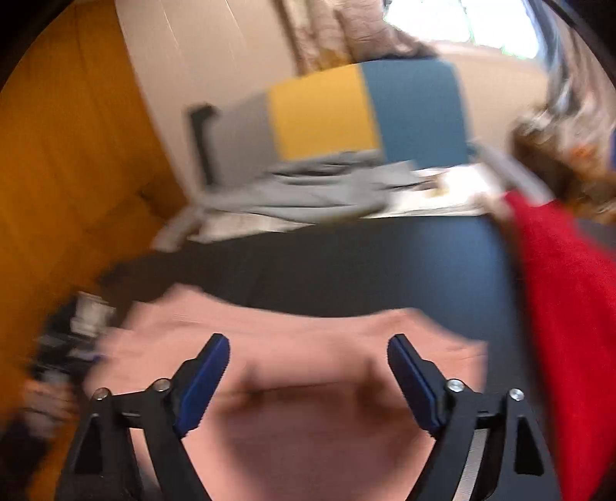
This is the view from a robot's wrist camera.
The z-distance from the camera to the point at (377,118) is 705mm.
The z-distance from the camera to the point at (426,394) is 70mm.
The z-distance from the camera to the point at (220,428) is 183mm.
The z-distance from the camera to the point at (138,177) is 1083mm.
